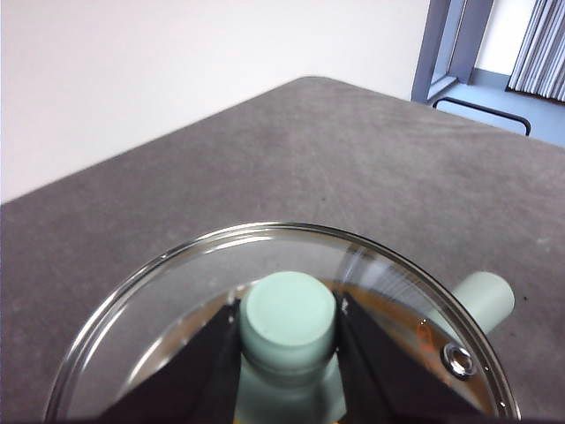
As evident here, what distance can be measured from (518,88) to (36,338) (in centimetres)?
331.3

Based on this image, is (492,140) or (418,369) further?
(492,140)

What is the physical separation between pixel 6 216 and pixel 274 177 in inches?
12.77

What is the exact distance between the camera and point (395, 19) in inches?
42.95

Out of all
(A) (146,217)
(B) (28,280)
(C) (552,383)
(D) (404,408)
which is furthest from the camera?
(A) (146,217)

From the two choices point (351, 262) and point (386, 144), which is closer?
point (351, 262)

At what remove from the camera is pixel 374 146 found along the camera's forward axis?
0.629m

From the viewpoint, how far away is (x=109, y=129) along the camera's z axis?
0.556 metres

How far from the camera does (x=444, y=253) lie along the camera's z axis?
0.444 metres

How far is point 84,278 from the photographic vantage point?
1.300 feet

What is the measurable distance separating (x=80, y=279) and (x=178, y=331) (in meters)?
0.287

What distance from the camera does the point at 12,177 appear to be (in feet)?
1.582

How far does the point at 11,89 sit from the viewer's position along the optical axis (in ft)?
1.442

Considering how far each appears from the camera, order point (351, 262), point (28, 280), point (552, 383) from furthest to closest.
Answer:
point (28, 280) > point (552, 383) > point (351, 262)

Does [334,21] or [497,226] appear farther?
[334,21]

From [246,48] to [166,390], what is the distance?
27.59 inches

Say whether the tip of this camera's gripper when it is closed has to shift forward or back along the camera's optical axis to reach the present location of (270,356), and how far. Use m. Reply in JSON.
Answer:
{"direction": "back", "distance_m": 0.021}

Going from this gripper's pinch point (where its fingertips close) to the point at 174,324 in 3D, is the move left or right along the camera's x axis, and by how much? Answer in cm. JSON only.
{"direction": "left", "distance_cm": 4.7}

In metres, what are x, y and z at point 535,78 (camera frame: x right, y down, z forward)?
(1.709, -0.932, 2.794)

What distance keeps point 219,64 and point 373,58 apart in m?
0.571

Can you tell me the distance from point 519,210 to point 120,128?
545 millimetres

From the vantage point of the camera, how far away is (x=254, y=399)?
112mm

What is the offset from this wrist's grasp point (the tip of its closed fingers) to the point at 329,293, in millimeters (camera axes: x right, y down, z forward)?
(10, -7, -10)

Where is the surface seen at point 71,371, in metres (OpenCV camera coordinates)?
(-0.077, 0.056, 0.143)

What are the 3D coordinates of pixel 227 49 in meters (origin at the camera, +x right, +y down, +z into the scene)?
(-0.102, -0.270, 0.665)

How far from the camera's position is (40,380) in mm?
314

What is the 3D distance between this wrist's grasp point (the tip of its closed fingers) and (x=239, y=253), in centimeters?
6.2
